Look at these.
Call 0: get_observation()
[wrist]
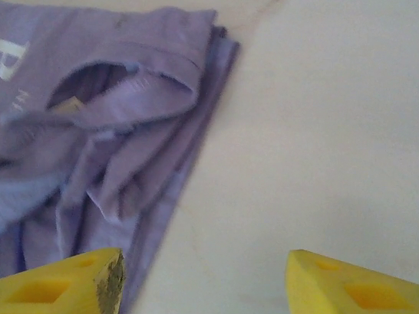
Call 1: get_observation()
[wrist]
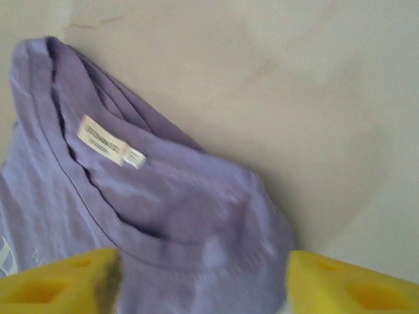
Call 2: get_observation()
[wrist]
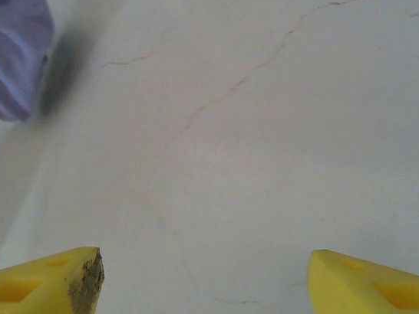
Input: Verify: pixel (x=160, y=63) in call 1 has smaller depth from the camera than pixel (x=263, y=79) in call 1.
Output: nope
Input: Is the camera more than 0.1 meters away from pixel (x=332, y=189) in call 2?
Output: yep
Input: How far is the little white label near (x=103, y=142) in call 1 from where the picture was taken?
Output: 0.196 meters
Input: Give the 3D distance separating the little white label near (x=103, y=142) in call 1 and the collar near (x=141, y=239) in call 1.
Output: 0.068 meters
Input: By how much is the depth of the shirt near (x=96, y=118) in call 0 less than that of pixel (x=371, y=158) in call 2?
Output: 0.030 meters
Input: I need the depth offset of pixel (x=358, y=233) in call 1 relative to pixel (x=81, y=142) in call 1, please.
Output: -0.046 meters
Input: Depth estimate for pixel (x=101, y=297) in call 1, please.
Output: 0.079 meters
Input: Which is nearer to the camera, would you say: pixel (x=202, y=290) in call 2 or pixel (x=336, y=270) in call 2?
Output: pixel (x=336, y=270) in call 2
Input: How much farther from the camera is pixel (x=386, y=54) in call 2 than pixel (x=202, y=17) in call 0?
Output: 0.039 meters
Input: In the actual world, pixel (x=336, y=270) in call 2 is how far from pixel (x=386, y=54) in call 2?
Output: 0.200 meters
